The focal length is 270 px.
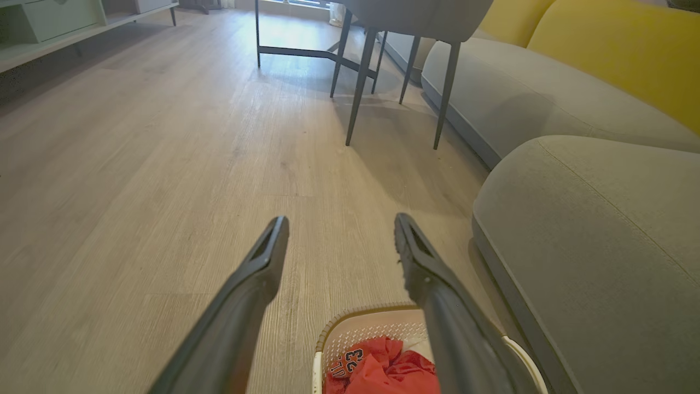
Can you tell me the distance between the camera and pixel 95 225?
633 mm

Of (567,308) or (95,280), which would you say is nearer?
(567,308)

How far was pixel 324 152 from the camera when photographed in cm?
101.1

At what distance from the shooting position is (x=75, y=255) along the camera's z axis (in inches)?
22.30

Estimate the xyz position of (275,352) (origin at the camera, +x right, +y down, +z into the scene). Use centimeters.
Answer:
(-13.3, 29.9, 47.8)

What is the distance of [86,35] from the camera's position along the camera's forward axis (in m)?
1.20

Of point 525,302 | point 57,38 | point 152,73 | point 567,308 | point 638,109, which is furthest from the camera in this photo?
point 152,73

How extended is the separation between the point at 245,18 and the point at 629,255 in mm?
3356

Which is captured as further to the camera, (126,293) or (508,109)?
(508,109)

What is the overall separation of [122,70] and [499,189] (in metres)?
1.80

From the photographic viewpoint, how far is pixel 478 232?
66.3 cm

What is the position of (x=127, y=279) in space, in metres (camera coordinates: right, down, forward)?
(-0.463, 0.193, 0.544)

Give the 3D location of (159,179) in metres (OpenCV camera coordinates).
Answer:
(-0.560, -0.026, 0.784)

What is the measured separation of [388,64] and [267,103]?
3.851 ft

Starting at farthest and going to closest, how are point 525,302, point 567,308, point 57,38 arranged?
point 57,38, point 525,302, point 567,308

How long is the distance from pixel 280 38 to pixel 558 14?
75.54 inches

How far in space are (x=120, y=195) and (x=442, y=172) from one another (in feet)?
3.37

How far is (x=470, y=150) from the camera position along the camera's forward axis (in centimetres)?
118.2

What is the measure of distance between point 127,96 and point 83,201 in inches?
27.33

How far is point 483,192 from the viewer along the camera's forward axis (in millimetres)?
647

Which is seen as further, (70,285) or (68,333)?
(70,285)

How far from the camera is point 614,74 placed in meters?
1.15

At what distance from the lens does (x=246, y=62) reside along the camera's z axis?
1.69 metres
